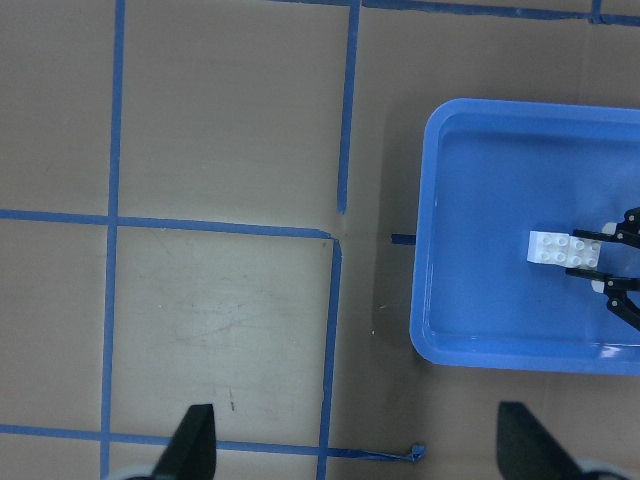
Q: The blue tray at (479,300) right of the gripper?
1: No
2: Yes
A: 2
Q: Along the gripper's axis, how far is the blue tray ahead of the jaws?
1: 52.2 in
2: 20.9 in
3: 13.2 in
4: 33.0 in
A: 3
